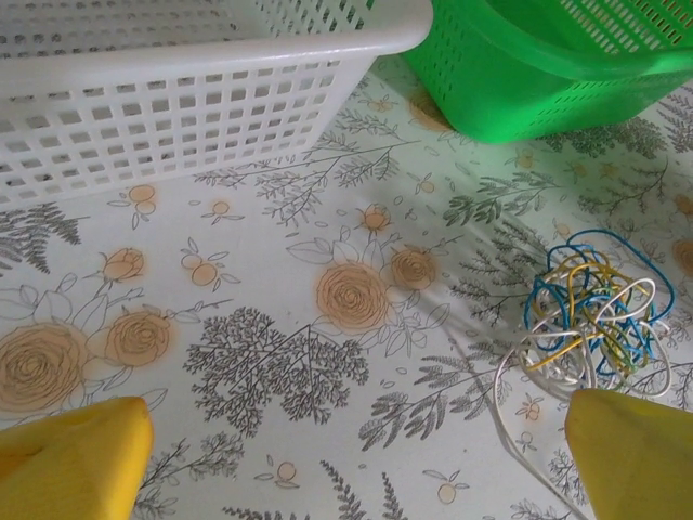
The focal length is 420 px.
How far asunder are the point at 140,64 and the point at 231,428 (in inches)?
5.73

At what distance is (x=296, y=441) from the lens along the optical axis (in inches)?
7.35

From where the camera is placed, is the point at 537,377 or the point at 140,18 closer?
the point at 537,377

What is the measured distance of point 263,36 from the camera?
0.302 meters

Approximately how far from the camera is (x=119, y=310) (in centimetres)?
19.7

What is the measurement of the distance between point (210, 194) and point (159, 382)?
106 mm

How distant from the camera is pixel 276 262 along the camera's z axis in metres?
0.228

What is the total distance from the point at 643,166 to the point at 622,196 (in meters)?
0.051

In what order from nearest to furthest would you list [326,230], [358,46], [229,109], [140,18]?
[358,46] < [229,109] < [326,230] < [140,18]

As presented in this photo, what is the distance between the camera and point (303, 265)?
0.230 metres

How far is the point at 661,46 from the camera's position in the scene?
1.158 ft

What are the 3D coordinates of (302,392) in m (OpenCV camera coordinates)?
(-0.022, 0.062, 0.198)

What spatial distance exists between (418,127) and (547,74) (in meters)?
0.095

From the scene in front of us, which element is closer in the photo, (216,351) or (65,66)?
(65,66)

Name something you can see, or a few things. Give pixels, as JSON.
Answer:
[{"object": "cables", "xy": [596, 314]}]

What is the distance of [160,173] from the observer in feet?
0.719

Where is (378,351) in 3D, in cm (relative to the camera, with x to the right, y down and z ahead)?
(1.4, 4.6, 21.6)

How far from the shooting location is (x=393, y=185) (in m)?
0.273
